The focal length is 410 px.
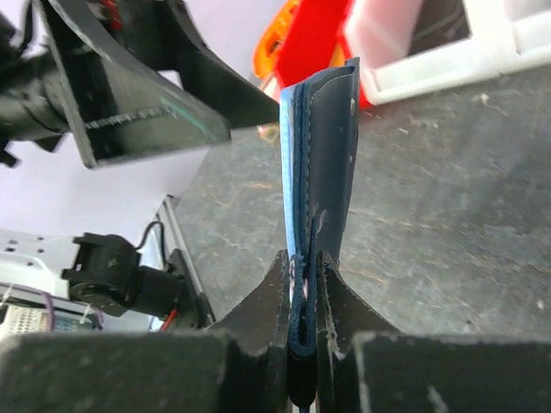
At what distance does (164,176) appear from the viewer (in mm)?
843

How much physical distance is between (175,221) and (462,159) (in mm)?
559

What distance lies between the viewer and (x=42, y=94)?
0.28 m

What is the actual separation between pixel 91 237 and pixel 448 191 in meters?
0.43

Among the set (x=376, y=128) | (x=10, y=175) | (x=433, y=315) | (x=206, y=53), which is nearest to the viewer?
(x=433, y=315)

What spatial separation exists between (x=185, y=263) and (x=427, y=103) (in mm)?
430

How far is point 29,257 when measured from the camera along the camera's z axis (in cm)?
49.0

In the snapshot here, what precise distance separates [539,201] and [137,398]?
0.858ft

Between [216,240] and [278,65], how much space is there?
25.8cm

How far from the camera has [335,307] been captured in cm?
9.0

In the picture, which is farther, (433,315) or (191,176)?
(191,176)

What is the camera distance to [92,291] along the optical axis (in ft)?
1.65

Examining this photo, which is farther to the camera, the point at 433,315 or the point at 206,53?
the point at 206,53

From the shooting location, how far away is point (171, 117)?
229mm

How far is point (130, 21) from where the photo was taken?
0.910 feet

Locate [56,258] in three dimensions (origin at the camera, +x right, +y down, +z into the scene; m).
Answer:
(-0.254, 0.061, 0.499)

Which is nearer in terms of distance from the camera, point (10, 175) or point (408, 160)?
point (408, 160)

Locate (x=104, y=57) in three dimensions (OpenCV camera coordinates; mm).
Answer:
(-88, -78, 222)

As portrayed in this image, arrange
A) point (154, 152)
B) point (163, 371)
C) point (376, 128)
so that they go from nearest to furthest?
point (163, 371) < point (154, 152) < point (376, 128)

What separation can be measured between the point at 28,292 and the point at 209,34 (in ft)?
1.95

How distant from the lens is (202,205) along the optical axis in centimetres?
67.6

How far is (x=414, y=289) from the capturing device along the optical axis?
280 millimetres

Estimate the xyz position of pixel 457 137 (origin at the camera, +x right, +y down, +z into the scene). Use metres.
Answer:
(0.139, -0.053, 0.301)
